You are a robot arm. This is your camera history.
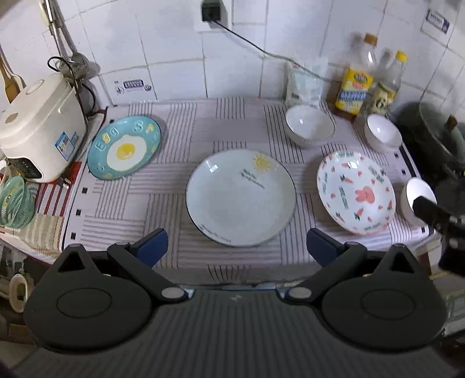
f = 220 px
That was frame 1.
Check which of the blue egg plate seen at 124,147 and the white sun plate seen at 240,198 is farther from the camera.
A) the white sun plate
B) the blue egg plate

B) the blue egg plate

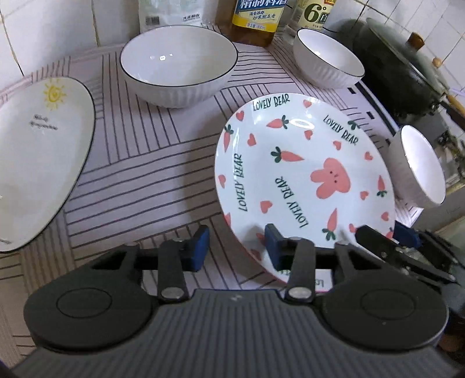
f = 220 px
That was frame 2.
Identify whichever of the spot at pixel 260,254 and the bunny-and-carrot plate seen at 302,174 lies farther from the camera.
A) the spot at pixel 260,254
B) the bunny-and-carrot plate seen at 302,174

B) the bunny-and-carrot plate seen at 302,174

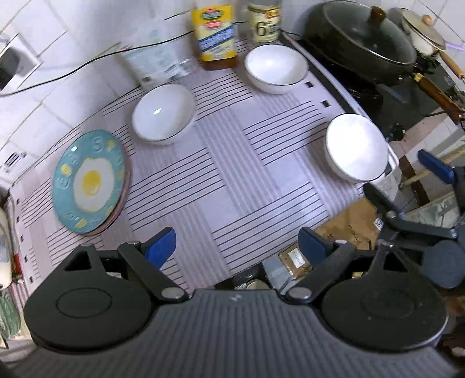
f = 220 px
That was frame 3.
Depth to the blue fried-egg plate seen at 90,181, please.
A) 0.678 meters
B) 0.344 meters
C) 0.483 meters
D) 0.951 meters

B) 0.344 meters

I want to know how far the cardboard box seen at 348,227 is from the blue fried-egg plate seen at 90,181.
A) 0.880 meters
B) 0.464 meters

B) 0.464 meters

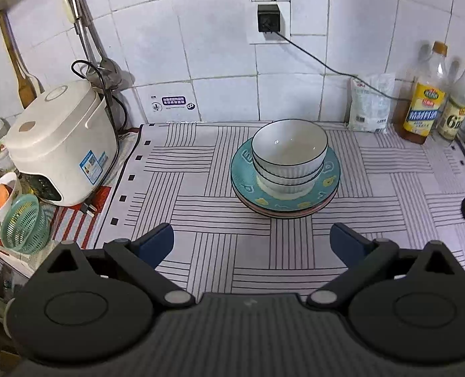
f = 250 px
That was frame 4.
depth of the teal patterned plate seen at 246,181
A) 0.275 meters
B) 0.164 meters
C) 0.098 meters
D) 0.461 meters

D) 0.461 meters

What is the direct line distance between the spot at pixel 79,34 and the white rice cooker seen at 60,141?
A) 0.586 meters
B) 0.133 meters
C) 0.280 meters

C) 0.280 meters

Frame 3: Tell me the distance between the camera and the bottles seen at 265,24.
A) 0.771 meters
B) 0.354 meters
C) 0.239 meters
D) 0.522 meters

B) 0.354 meters

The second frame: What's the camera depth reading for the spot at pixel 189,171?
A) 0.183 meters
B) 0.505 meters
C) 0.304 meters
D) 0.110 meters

A) 0.183 meters

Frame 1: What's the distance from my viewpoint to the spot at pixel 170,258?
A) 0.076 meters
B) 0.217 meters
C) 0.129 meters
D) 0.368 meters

D) 0.368 meters

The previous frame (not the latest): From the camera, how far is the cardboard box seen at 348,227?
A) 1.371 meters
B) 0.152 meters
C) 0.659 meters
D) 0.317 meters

D) 0.317 meters

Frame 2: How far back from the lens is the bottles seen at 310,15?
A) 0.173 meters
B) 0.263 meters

B) 0.263 meters

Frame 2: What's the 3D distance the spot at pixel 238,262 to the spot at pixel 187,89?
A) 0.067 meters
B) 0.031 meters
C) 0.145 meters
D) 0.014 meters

C) 0.145 meters

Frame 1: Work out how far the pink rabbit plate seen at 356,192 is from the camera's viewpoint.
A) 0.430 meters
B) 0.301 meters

A) 0.430 meters

